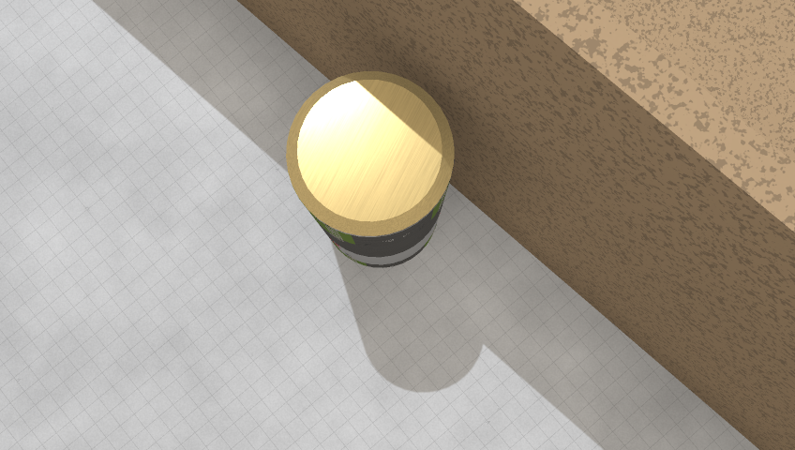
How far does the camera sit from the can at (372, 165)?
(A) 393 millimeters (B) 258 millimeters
(B)
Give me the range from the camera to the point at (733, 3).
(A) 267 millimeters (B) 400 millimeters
(B)
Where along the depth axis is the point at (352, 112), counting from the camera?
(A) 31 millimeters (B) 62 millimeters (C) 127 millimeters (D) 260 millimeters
(D)
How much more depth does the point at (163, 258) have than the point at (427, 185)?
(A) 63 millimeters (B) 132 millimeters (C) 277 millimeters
(B)
